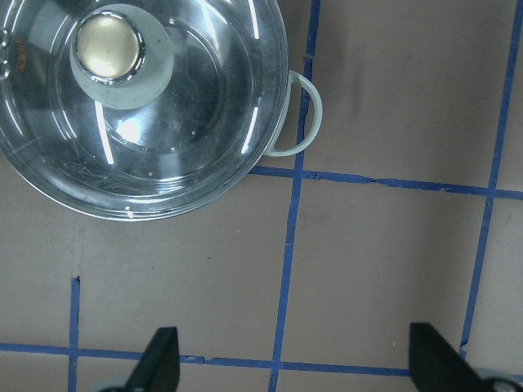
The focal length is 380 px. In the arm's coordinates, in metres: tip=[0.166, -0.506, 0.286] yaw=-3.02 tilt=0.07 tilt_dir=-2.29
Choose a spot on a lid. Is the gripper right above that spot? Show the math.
Lid: at (120, 140)
Where the gripper would land: (260, 230)
Error right in the picture ≈ -0.132 m
Error up in the picture ≈ 0.101 m
Picture right, in the arm's axes = (cos(yaw), sin(yaw)) = (cos(-3.02), sin(-3.02)) = (-0.993, -0.121)
Picture up, in the arm's axes = (-sin(yaw), cos(yaw)) = (0.121, -0.993)
Move = error right × picture right + error up × picture up = -0.132 × (-0.993, -0.121) + 0.101 × (0.121, -0.993) = (0.143, -0.084) m
New position = tip + move = (0.166, -0.506) + (0.143, -0.084) = (0.309, -0.590) m
Distance to move = √(0.143² + (-0.084)²) = 0.166 m
Lined up (within 0.02 m)? 0.166 ≥ 0.02, so no
